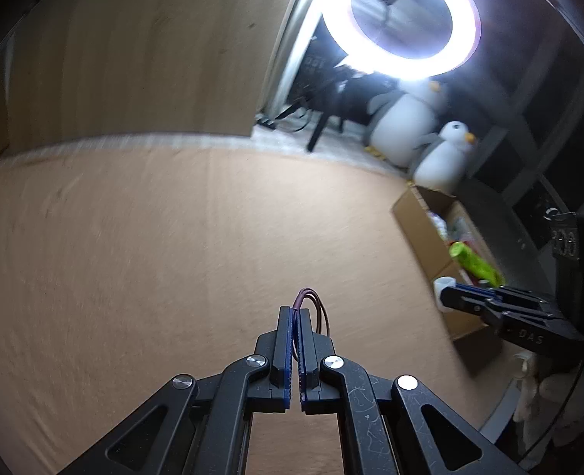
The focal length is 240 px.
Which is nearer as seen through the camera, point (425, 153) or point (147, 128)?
point (147, 128)

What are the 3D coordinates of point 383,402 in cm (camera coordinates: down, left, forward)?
(5.3, -3.0, 5.9)

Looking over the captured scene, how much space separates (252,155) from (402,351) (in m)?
0.350

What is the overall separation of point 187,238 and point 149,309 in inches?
3.38

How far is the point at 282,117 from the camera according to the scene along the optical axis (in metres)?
0.484

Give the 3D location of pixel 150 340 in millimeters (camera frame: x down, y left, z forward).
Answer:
(85, 120, 160)

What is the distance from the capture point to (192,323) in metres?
0.184

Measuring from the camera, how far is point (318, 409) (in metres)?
0.063

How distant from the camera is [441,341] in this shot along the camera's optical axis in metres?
0.255

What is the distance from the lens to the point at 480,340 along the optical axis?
0.278 metres

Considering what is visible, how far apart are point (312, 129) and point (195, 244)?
1.355 ft

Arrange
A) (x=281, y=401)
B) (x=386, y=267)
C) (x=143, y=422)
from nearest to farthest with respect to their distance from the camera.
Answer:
(x=143, y=422), (x=281, y=401), (x=386, y=267)

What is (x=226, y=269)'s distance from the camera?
0.228 metres

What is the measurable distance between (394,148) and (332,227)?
0.337 m

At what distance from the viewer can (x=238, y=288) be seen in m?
0.220

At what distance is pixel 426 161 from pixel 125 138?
591mm

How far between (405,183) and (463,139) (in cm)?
18.1

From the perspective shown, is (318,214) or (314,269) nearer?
(314,269)

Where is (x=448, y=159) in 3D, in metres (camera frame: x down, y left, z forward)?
(-0.173, -0.333, 0.409)

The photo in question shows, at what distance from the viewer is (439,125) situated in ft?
1.495

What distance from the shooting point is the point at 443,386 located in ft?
0.690

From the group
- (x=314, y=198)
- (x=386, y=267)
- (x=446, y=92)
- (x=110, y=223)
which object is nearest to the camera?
(x=110, y=223)

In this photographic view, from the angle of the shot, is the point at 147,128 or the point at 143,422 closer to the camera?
the point at 143,422
